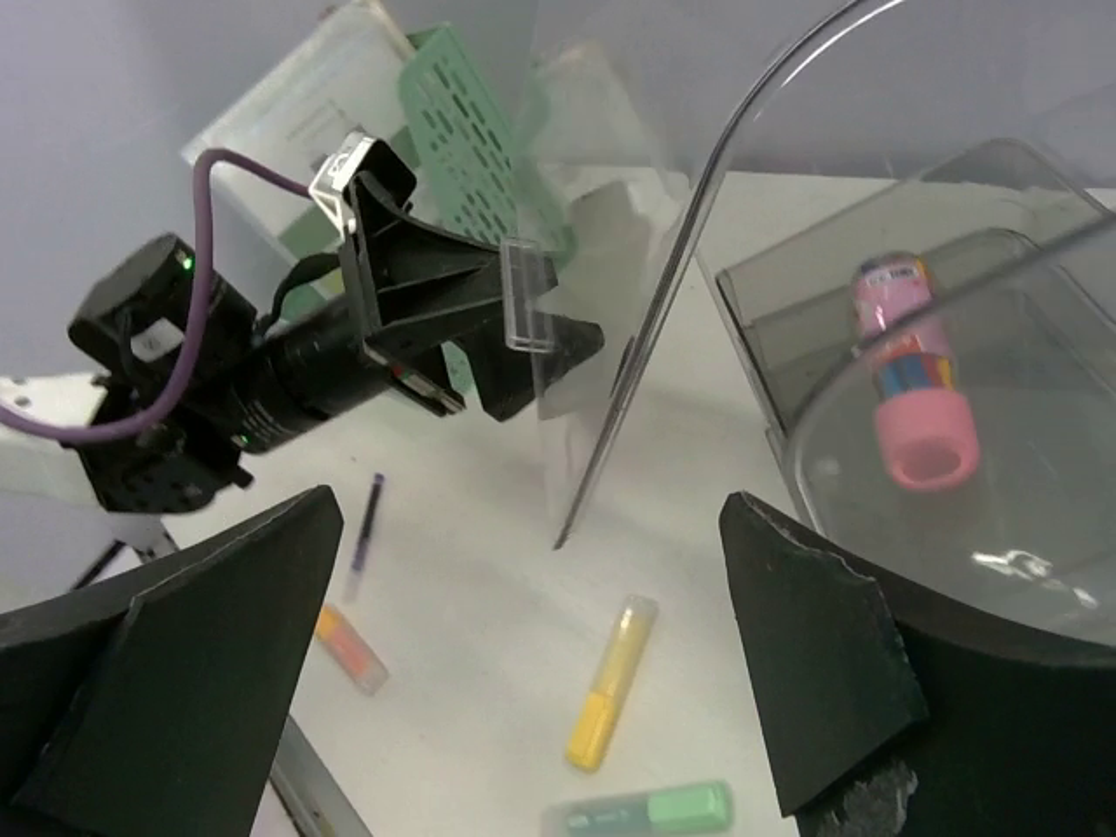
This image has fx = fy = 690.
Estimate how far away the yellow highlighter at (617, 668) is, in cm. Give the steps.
Real size ≈ 11.8 cm
Endpoints: (579, 766), (644, 599)
Apparent size = √((644 - 579)² + (766 - 599)²) = 179 px
Distance = focal length × real size / apparent size = 690 × 11.8 / 179 = 45.5 cm
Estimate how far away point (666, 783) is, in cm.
41.2
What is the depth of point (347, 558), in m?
0.668
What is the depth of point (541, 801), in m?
0.440
